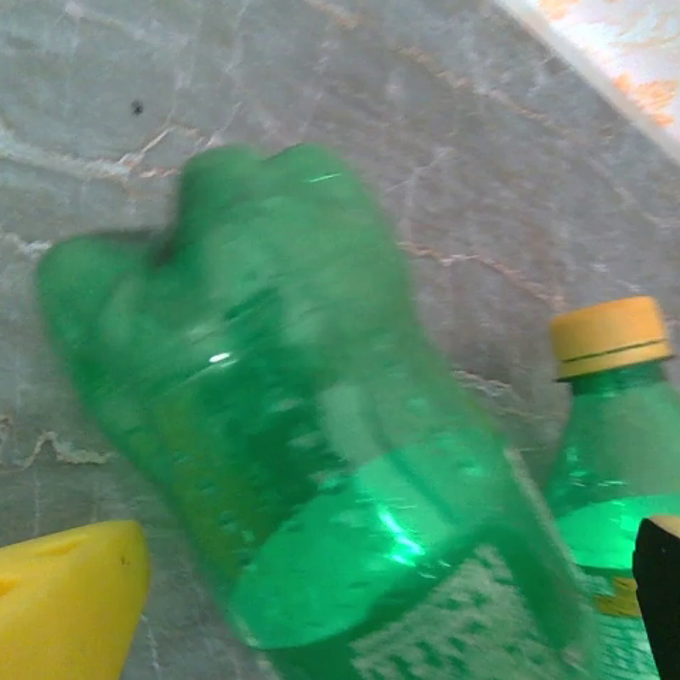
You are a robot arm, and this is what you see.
- Point to a green bottle, then give the depth in cm.
= (318,454), 8.2 cm
- Where in the image do you see a yellow cap, and how far from the camera (in cm)?
= (612,336), 14.6 cm
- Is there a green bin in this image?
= no
